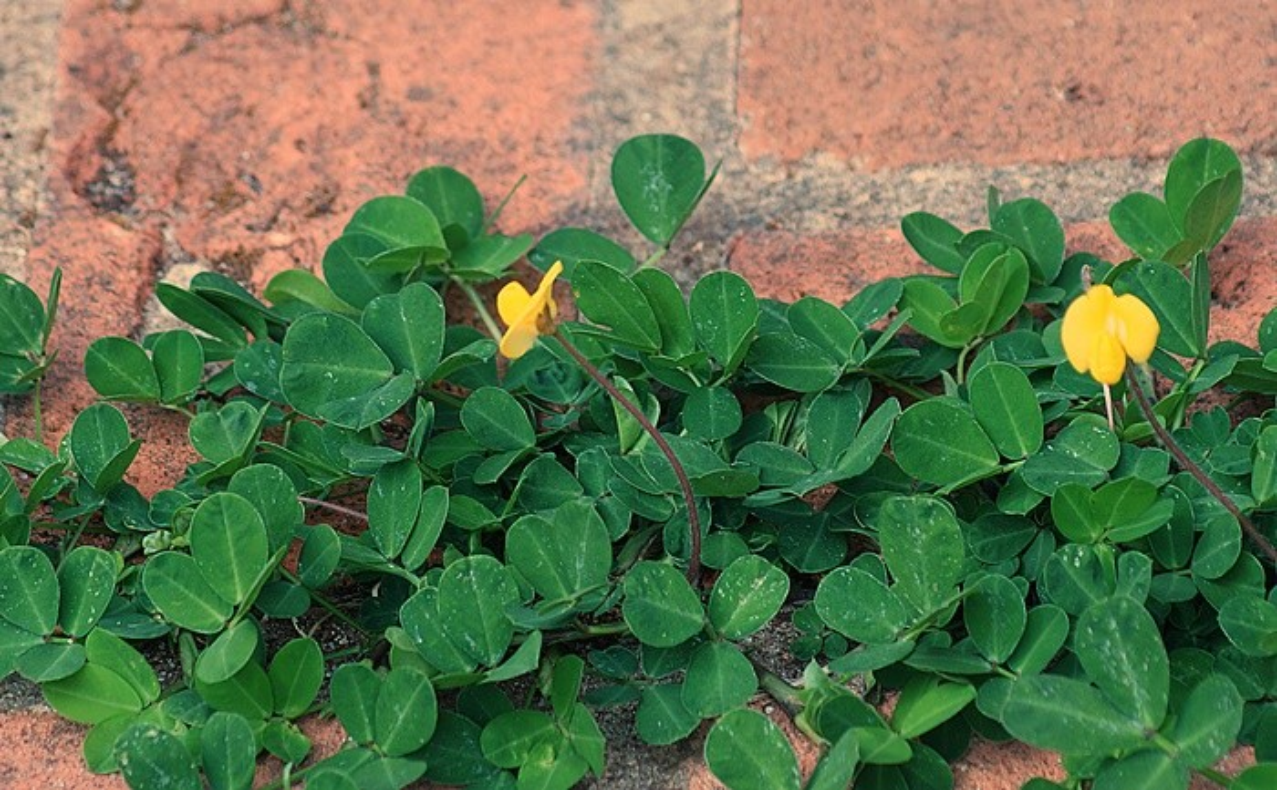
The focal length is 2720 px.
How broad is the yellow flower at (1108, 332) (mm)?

14 millimeters

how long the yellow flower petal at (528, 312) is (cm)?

1.6 centimeters

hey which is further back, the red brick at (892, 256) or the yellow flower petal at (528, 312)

The red brick

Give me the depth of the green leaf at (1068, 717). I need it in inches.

15.7 inches

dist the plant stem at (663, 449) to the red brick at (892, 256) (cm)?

10.6 centimeters

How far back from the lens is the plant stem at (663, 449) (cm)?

42.4 centimeters

